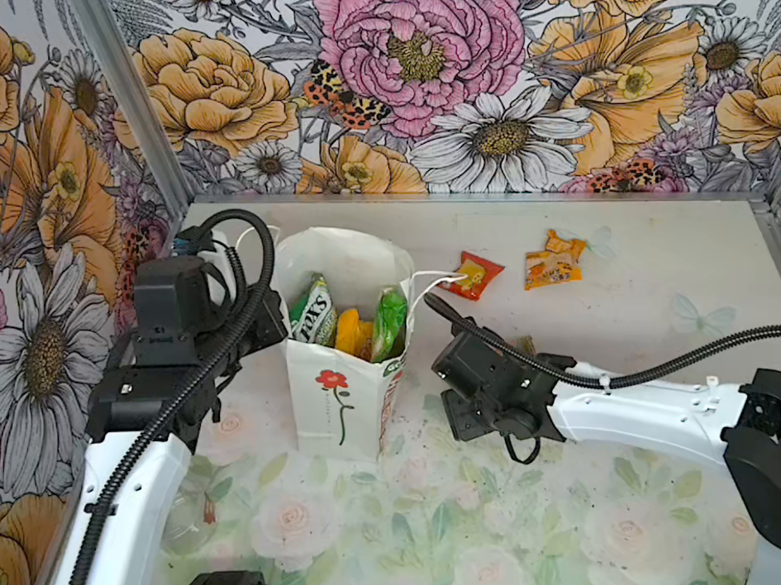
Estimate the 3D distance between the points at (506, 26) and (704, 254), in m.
0.547
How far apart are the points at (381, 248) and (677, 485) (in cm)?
52.6
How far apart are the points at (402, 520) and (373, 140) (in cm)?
65.5
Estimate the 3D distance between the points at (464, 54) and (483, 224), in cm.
33.1
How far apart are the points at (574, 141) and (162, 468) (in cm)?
91.4
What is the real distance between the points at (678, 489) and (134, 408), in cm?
70.8
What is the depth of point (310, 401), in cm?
78.6
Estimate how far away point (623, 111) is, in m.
1.124
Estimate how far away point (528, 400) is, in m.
0.620
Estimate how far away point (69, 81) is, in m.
0.911
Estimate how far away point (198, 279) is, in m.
0.558
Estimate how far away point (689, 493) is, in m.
0.875
